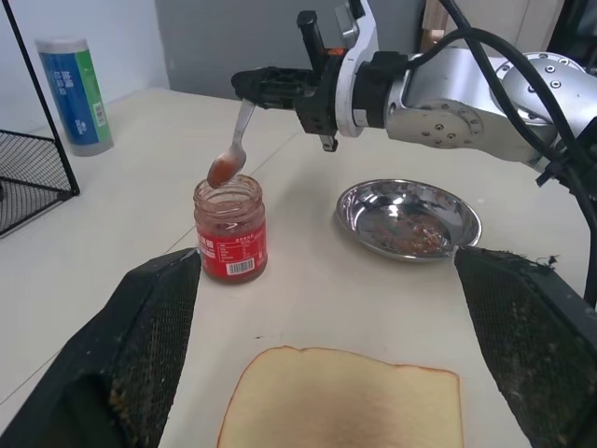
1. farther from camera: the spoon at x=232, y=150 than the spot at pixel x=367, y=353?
Yes.
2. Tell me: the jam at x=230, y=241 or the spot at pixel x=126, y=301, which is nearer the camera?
The spot at pixel x=126, y=301.
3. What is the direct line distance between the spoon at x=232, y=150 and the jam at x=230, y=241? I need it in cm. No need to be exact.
8cm.
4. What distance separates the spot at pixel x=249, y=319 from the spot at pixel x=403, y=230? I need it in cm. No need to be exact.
18cm.
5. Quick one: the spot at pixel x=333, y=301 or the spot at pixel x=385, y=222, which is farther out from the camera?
The spot at pixel x=385, y=222.
